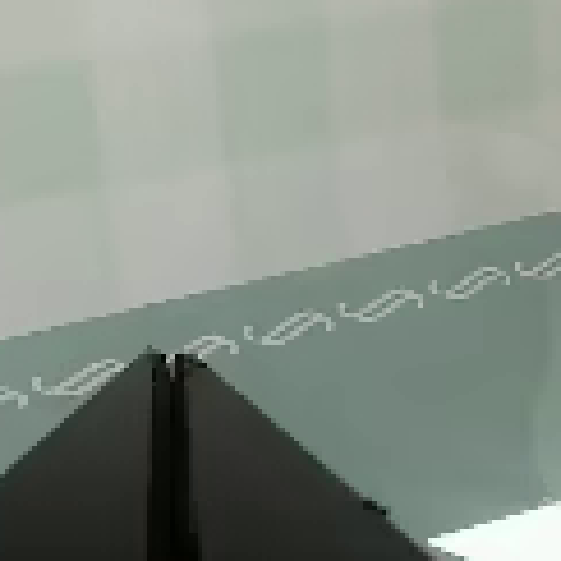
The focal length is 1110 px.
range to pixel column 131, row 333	350 mm
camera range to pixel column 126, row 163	338 mm
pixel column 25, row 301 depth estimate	333 mm
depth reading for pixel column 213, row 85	345 mm
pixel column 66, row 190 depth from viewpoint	332 mm
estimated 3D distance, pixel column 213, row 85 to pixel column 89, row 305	79 mm
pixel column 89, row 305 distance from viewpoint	342 mm
